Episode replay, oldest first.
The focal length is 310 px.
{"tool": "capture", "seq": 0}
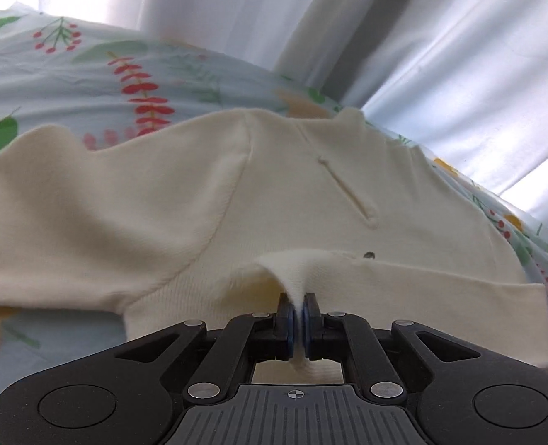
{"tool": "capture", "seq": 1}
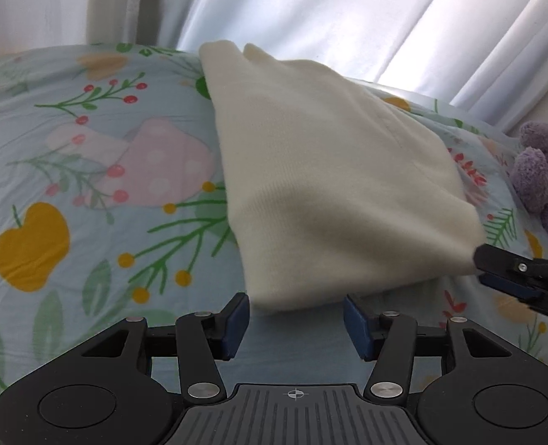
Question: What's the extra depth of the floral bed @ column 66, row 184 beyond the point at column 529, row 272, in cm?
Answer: Estimated 4.0 cm.

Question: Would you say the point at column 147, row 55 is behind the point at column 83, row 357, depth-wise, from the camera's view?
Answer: yep

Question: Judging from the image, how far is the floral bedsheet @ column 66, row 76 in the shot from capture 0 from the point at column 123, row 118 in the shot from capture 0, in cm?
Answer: My estimate is 8.9 cm.

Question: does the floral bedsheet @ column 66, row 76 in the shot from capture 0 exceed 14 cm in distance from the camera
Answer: yep

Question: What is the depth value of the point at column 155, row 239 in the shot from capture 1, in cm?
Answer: About 18.5 cm from the camera.

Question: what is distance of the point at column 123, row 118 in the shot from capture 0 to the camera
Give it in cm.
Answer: I'd say 22.1 cm.

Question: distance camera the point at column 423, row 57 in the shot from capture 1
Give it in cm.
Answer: Looks like 43.6 cm.

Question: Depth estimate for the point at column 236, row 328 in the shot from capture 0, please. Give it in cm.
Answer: About 9.2 cm from the camera.

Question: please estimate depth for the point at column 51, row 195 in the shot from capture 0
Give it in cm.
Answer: Looks like 14.8 cm.

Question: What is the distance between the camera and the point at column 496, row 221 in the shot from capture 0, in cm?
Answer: Around 35.8 cm.

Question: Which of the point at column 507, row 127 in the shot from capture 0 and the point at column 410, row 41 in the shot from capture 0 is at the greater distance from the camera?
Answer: The point at column 507, row 127 in the shot from capture 0 is further.

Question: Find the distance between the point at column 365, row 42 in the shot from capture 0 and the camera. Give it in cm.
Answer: I'd estimate 31.7 cm.

